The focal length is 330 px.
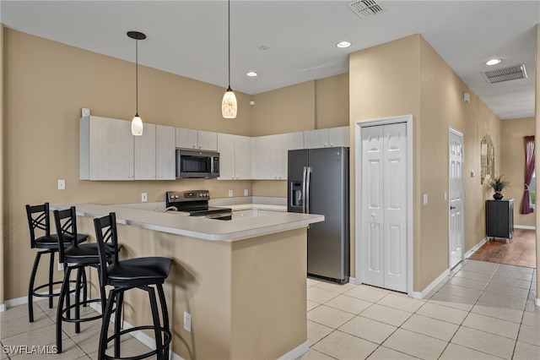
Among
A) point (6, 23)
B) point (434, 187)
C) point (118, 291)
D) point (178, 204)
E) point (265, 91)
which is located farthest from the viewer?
point (265, 91)

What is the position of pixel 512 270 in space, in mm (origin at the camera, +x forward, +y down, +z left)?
(4938, 1336, -3606)

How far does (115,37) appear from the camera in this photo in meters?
3.76

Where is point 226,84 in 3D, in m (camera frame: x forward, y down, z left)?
(5.66, -1.62, 0.74)

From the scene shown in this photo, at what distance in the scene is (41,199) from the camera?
147 inches

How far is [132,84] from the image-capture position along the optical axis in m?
4.54

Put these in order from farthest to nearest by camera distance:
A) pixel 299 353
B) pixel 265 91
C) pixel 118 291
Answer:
pixel 265 91, pixel 299 353, pixel 118 291

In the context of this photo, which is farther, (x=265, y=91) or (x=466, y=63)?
(x=265, y=91)

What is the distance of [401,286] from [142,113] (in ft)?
13.3

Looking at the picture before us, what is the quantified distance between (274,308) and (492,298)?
287 cm

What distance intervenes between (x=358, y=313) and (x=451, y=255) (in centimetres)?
240

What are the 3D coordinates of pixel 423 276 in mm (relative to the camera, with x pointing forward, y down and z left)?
(3816, 1110, -1759)

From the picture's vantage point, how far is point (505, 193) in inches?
354

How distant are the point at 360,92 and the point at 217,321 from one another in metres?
3.23

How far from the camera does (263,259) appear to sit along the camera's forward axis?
7.59 ft

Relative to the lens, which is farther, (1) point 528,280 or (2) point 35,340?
(1) point 528,280

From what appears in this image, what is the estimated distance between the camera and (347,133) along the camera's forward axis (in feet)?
15.6

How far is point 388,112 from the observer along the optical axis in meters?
3.94

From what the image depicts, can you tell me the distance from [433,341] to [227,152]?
3.87 m

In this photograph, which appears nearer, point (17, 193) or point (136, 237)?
point (136, 237)

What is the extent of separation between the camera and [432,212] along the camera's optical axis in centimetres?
409

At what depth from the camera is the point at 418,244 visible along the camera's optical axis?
3752 millimetres

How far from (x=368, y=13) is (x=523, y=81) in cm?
388
